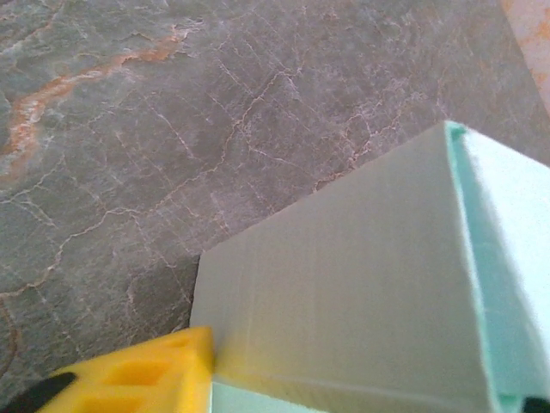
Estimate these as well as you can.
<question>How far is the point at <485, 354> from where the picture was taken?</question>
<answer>Roughly 0.043 meters from the viewpoint.</answer>
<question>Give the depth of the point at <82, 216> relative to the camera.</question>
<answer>About 0.110 meters from the camera.</answer>
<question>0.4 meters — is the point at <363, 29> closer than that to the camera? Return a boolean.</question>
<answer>True</answer>
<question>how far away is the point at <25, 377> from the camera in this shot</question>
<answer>Around 0.091 meters.</answer>
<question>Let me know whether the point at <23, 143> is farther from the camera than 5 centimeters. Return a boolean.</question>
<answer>True</answer>
